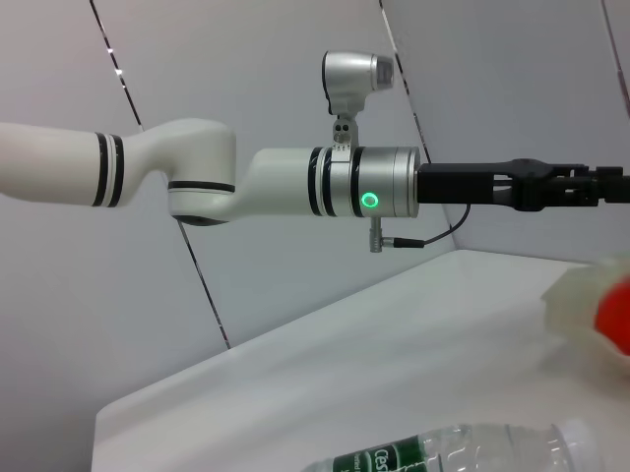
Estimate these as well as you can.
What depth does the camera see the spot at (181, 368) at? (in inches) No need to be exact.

35 in

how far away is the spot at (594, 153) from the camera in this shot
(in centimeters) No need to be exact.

64 cm

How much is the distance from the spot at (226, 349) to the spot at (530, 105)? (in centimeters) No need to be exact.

54 cm

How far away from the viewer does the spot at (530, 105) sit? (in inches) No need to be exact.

28 in

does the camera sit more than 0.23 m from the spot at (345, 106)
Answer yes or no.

yes

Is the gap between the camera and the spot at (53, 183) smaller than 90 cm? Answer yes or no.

yes

